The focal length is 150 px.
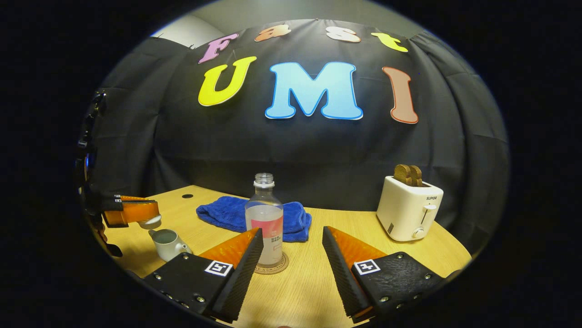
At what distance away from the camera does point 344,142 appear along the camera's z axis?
0.476 m

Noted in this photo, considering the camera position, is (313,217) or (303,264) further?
(313,217)

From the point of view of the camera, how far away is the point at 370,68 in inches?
15.90

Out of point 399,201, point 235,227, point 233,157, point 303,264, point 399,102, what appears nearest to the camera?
point 303,264

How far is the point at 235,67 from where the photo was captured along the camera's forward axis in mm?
546

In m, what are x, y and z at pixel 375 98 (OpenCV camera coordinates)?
(0.314, -0.290, 0.420)

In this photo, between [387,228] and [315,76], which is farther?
[315,76]

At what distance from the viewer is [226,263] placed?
65mm

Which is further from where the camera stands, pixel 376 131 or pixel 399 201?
pixel 376 131

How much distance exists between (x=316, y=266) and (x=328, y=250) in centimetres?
17.1

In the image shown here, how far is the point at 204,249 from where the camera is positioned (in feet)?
0.768

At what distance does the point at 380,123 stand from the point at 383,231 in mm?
401

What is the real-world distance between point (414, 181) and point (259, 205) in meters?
0.365

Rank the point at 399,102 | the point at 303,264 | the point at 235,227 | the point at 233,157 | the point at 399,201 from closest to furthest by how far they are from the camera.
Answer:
the point at 303,264
the point at 399,201
the point at 235,227
the point at 399,102
the point at 233,157

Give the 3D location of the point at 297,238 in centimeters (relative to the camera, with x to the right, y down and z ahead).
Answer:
(1.5, 18.1, 29.9)

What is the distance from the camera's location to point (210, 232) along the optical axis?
31.2cm

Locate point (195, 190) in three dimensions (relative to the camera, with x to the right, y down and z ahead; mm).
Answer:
(-518, 138, 666)

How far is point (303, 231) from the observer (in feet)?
1.031

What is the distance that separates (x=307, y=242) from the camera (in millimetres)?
305

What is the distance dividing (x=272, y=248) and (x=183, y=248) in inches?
5.96

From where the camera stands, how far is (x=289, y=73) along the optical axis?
490 mm

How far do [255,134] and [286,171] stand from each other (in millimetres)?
208

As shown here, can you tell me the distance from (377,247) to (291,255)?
201 millimetres
